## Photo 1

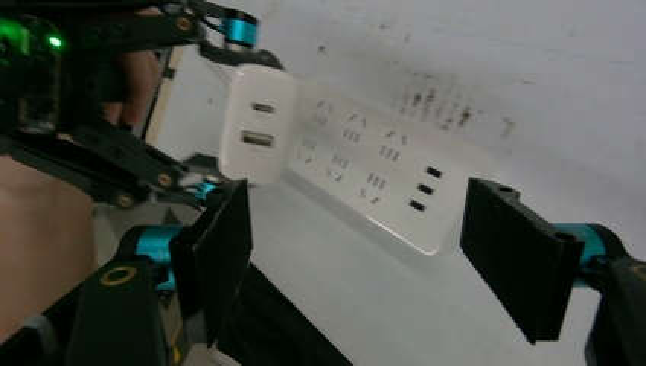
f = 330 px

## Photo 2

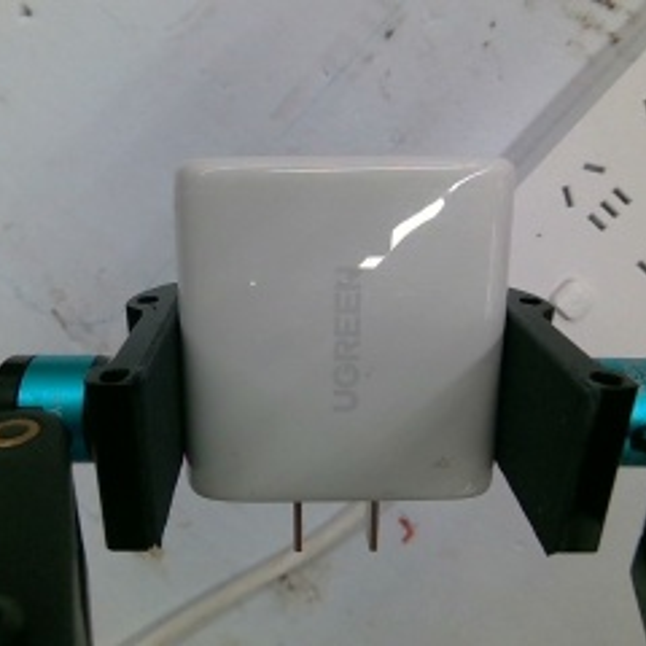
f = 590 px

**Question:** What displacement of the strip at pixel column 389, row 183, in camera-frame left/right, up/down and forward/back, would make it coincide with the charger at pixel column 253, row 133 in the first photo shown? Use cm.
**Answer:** Left: 8.2 cm; up: 2.1 cm; back: 13.2 cm

